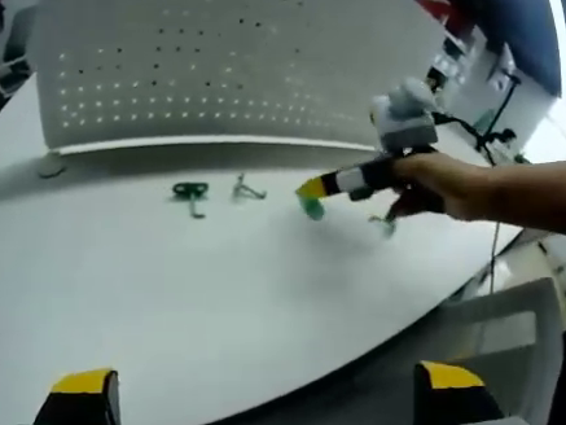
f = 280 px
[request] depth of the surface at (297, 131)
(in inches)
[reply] 19.8 in
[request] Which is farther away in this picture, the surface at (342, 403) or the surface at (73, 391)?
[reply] The surface at (342, 403)
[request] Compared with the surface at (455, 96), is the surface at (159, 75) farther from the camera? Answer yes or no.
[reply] No
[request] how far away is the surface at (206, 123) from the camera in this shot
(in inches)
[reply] 16.0 in
